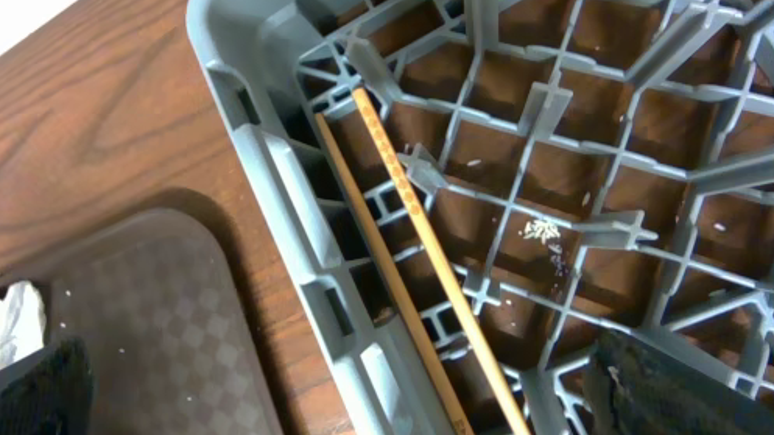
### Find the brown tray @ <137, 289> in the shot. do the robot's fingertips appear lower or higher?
lower

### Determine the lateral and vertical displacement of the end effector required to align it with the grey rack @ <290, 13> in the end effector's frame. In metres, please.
0.021 m to the left, 0.048 m up

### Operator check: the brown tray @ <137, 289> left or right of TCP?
left

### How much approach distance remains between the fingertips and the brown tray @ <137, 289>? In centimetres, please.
about 19.2 cm

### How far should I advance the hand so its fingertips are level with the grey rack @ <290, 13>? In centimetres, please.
about 18.7 cm

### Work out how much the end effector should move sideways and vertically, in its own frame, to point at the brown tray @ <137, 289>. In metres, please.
0.124 m to the left, 0.117 m down

